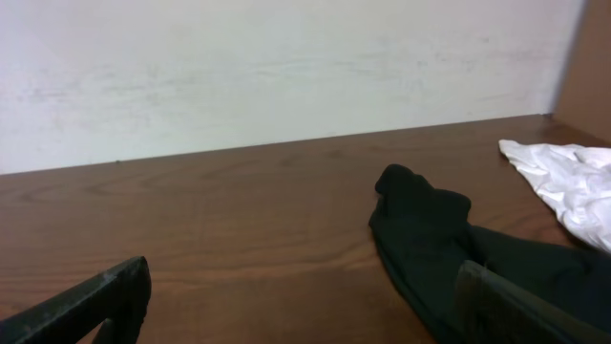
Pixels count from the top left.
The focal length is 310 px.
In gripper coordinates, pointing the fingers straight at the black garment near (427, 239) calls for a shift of 4.8 inches right and 4.7 inches down.
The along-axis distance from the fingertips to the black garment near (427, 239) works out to 7.1 inches.
